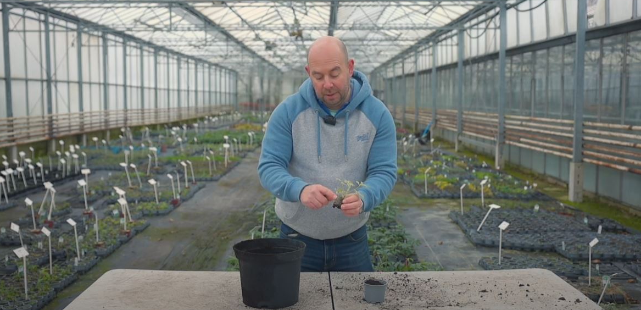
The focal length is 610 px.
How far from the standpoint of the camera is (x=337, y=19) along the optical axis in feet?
73.7

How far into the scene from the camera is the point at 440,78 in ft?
79.7

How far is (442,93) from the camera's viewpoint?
2390 cm

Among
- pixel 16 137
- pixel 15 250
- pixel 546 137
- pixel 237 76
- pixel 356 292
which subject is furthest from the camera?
pixel 237 76

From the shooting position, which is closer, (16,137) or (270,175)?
(270,175)

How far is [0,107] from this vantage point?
47.8ft

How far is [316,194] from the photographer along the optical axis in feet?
7.70

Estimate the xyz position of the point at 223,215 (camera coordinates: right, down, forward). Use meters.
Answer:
(-1.44, 0.89, 9.04)

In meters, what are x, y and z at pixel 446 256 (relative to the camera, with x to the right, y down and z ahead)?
(1.38, 1.11, 6.64)

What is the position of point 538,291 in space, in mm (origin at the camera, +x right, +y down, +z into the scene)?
(899, 563, 2511)

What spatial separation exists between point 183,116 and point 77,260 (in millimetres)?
28314

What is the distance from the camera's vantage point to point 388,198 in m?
9.45

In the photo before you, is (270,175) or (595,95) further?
(595,95)

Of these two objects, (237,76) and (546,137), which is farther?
(237,76)

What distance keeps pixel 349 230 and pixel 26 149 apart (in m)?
15.2

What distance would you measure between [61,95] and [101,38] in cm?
458

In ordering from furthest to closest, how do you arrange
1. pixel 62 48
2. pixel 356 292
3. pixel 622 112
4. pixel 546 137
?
pixel 62 48 > pixel 546 137 > pixel 622 112 > pixel 356 292

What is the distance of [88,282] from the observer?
5.70m

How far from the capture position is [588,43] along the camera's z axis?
10740mm

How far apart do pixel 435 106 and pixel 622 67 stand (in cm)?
1224

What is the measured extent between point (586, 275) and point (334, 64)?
442 cm

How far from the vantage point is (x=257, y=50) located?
34086 mm

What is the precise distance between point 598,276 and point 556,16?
7919 millimetres
